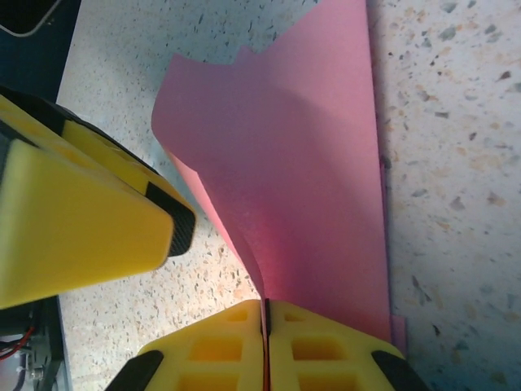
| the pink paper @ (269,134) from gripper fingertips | 65 mm |
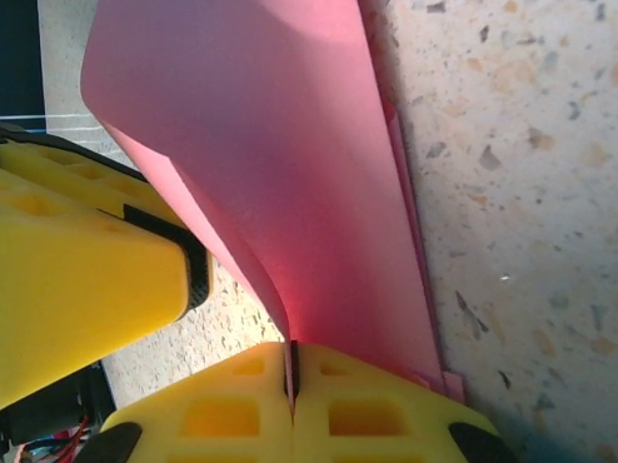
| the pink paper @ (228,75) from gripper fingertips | 64 mm |
